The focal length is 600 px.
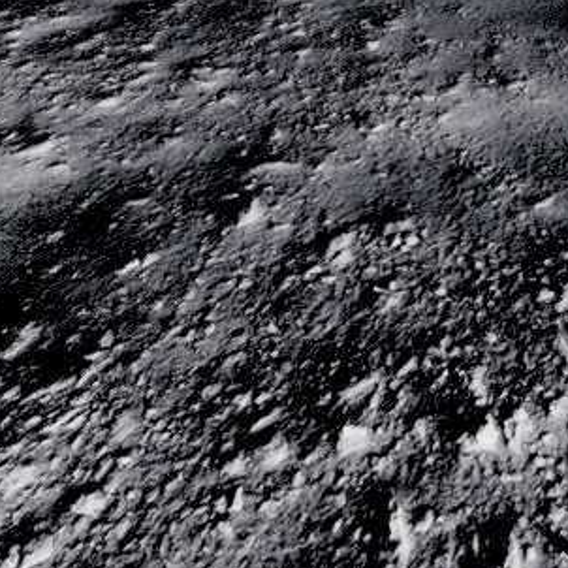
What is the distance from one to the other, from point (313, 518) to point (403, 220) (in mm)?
932

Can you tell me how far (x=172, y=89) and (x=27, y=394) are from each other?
5.00ft

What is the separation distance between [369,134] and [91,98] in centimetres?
125

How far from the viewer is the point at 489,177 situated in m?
2.01

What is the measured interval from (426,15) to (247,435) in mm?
2442

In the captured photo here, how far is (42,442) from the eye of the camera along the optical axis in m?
1.62

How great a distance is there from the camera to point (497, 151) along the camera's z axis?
6.91ft

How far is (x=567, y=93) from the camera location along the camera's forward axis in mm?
2312

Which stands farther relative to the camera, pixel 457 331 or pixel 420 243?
pixel 420 243

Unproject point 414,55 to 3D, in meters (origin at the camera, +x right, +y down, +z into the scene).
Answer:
(0.62, -1.09, 2.69)

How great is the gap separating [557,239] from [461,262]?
325 mm

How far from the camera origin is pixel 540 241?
1.78 m

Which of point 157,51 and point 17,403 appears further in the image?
point 157,51

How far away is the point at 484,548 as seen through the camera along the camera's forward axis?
1270 millimetres

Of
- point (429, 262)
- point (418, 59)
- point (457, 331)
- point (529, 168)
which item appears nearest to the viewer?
point (457, 331)

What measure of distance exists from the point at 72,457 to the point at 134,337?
33cm

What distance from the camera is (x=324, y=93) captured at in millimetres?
2554

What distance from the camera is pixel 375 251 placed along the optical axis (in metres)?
1.86

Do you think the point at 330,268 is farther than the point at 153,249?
No

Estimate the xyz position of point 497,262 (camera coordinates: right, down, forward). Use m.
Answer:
(0.65, -0.06, 1.75)

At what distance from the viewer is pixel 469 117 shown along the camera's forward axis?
7.48 feet

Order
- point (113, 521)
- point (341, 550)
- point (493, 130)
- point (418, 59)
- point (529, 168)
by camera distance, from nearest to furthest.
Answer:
1. point (341, 550)
2. point (113, 521)
3. point (529, 168)
4. point (493, 130)
5. point (418, 59)

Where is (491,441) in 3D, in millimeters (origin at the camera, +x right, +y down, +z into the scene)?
(484, 358, 1405)
